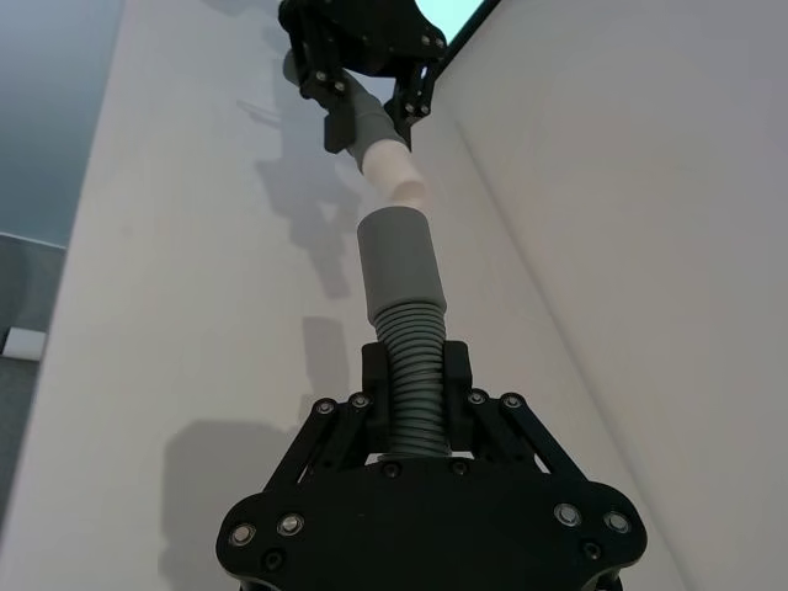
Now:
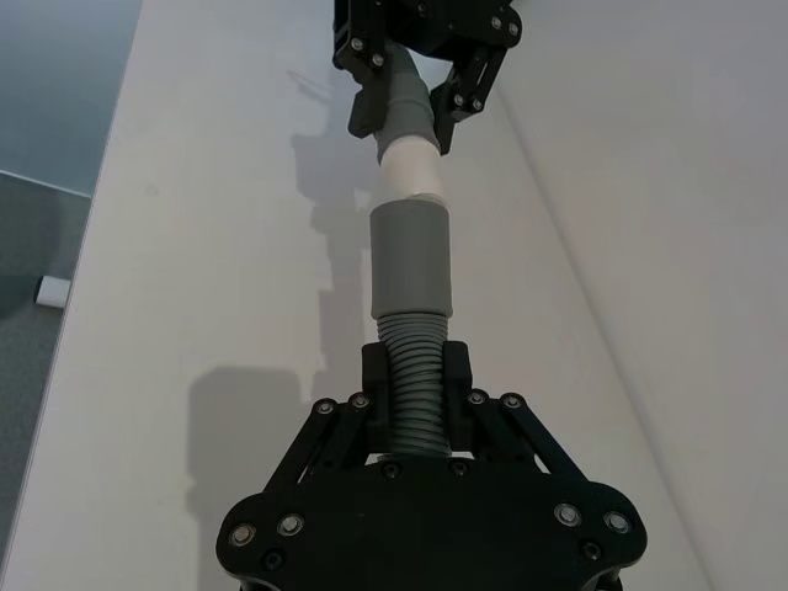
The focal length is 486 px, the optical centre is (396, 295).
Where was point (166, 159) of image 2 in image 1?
[138, 198]
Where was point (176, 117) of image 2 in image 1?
[146, 159]
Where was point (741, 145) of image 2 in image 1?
[674, 168]
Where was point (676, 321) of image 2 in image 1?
[632, 333]
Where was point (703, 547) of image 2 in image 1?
[673, 547]
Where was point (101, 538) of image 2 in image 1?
[83, 562]
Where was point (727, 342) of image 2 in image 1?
[678, 349]
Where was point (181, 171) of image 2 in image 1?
[152, 209]
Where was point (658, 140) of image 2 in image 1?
[602, 167]
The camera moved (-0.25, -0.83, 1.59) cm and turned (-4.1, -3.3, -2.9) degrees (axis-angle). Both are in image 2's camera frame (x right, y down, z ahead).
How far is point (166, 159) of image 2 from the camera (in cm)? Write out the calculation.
In image 1: (138, 198)
Lens distortion: small
Without the rotation = (138, 198) rotated by (4.1, 3.3, 2.9) degrees = (175, 152)
Disparity in x = 175 - 166 = 9 px, too small to triangulate
Depth by eye ~ 28.7 cm
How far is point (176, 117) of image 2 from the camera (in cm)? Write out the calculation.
In image 1: (146, 159)
Lens distortion: small
Without the rotation = (146, 159) rotated by (4.1, 3.3, 2.9) degrees = (183, 113)
Disparity in x = 183 - 176 = 7 px, too small to triangulate
Depth by eye ~ 30.9 cm
